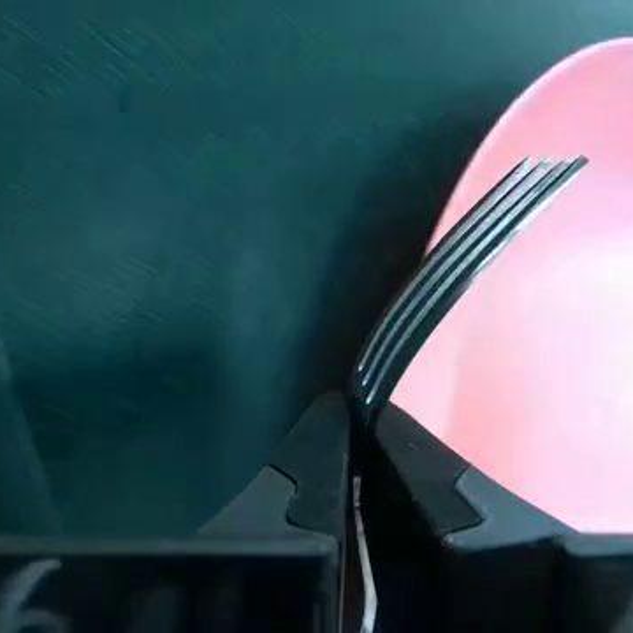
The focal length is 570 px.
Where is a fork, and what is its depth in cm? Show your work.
Position in the image: (523, 192)
Opposite edges: (350, 396), (546, 161)
Apparent size = √((546 − 350)² + (396 − 161)²) = 306 px
True size ≈ 6.0 cm
Distance from the camera = focal length × true size / apparent size = 570 × 6.0 / 306 = 11.2 cm
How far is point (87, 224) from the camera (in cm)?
11.0
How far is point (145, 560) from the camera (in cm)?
3.4
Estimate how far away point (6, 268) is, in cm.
10.2
